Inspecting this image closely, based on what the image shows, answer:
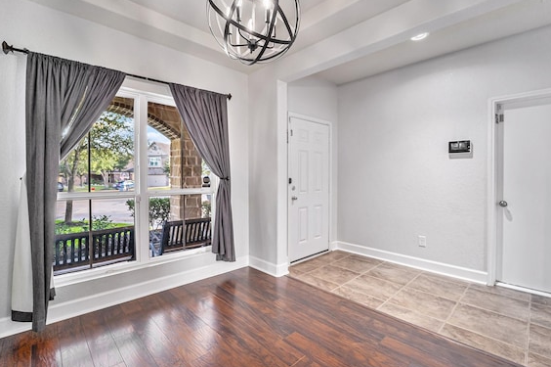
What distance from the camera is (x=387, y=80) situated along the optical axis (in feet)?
12.8

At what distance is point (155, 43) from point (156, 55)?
0.41ft

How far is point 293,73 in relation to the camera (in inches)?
124

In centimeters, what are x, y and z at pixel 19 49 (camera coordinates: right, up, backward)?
(-205, 107, -209)

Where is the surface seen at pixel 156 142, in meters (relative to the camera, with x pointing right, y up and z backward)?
(-1.33, 0.46, -2.95)

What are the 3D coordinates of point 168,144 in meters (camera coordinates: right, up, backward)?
(-1.23, 0.45, -3.04)

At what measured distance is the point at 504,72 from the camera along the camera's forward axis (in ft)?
9.78

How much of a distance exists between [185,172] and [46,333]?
1.87 meters

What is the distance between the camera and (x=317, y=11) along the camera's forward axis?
2457 mm

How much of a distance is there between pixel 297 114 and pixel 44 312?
3.43m

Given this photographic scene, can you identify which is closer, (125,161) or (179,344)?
(179,344)

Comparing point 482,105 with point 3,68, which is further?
point 482,105

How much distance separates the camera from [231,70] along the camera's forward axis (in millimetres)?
3509

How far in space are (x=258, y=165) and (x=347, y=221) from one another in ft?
6.12

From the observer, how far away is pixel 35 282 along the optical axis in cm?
207

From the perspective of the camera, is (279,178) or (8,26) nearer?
(8,26)

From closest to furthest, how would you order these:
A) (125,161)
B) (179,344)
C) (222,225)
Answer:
(179,344) < (125,161) < (222,225)

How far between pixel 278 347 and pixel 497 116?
339 centimetres

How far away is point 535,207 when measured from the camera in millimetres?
2885

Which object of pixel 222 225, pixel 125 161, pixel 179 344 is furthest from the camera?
pixel 222 225

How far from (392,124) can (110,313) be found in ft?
13.4

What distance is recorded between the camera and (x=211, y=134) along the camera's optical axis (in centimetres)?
317

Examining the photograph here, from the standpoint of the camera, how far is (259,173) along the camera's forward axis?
361cm
